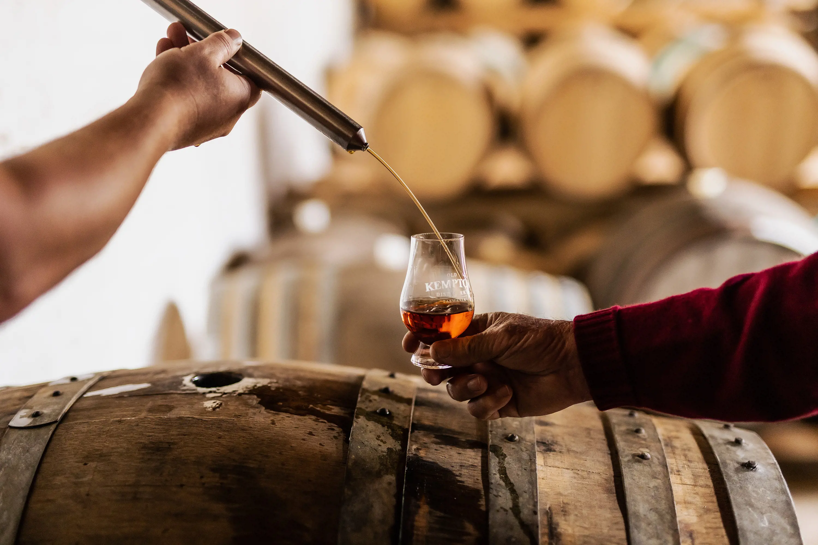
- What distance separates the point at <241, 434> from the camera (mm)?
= 758
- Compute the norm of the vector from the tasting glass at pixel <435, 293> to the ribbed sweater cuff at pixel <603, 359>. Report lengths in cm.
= 15.2
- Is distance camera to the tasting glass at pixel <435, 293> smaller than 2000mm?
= Yes
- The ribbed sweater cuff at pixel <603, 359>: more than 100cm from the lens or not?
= No
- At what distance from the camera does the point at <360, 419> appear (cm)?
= 77.8
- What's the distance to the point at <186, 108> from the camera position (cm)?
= 69.4
